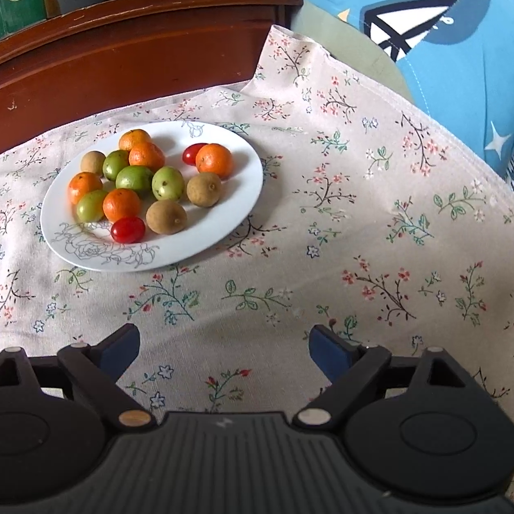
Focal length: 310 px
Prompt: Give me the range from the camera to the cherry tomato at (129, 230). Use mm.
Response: 214

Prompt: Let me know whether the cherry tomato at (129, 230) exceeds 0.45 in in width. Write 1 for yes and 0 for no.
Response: 1

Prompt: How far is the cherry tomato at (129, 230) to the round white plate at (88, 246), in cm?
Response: 3.6

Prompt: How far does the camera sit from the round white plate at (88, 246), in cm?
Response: 21.5

